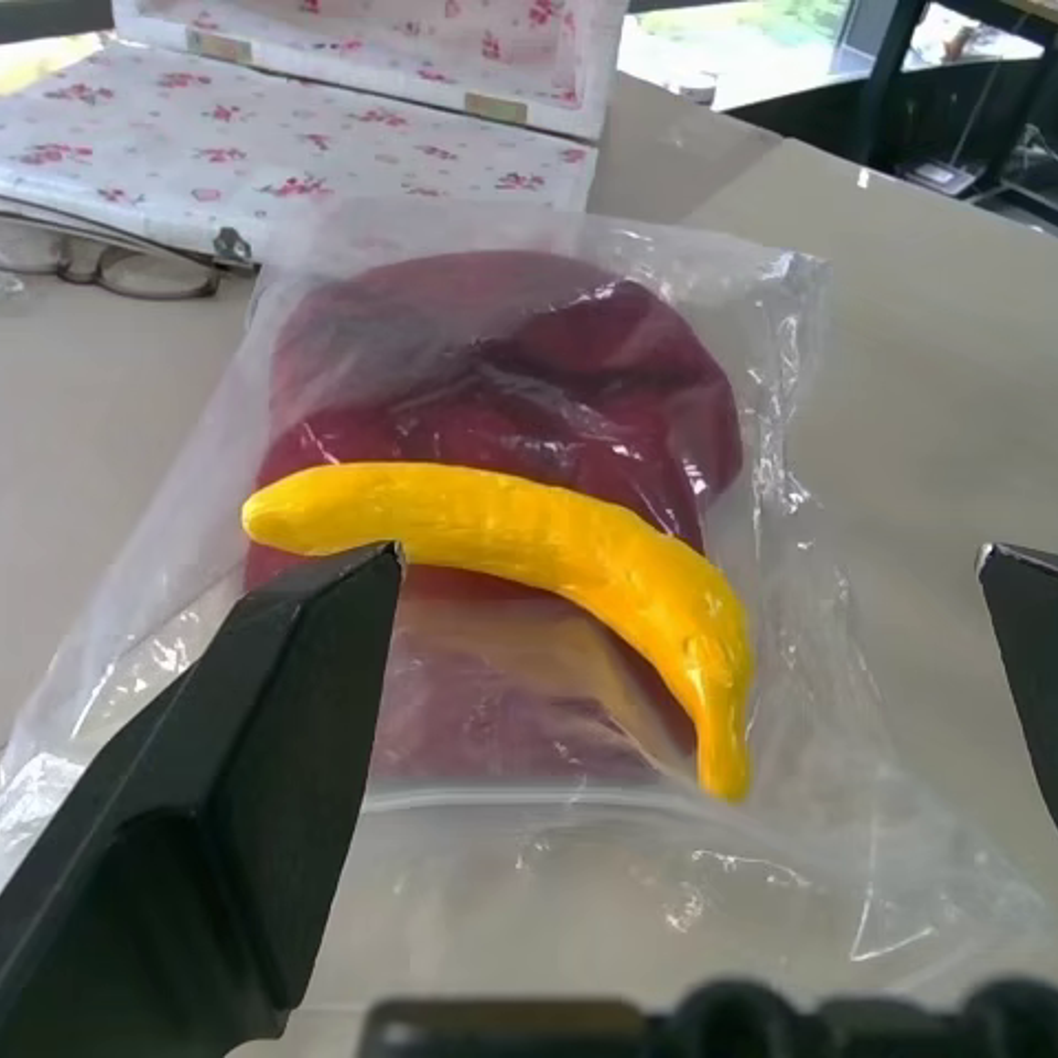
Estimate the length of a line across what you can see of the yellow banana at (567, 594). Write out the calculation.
Real span: about 11.2 cm
Edges: (334, 465), (745, 693)
Span in the image = sqrt((745 - 334)^2 + (693 - 465)^2) = 470 px
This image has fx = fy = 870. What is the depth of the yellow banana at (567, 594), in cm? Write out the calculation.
Depth = focal length * real span / span in the image = 870 * 11.2 / 470 = 20.7 cm
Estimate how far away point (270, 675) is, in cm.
6.8
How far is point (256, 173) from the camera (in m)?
0.41
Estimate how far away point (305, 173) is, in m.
0.43
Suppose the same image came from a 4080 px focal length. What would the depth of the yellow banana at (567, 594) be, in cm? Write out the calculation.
Depth = focal length * real span / span in the image = 4080 * 11.2 / 470 = 97.2 cm
